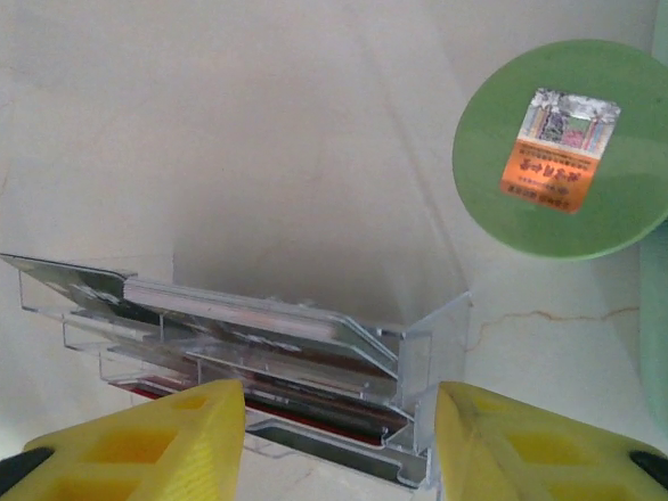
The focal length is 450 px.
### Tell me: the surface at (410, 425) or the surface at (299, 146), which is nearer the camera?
surface at (410, 425)

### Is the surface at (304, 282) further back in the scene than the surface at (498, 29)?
Yes

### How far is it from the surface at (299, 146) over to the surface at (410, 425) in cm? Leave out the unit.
16.3

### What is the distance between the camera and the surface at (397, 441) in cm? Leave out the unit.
15.4

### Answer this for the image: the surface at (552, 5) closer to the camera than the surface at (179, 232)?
Yes

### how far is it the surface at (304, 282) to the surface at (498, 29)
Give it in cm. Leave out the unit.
16.2

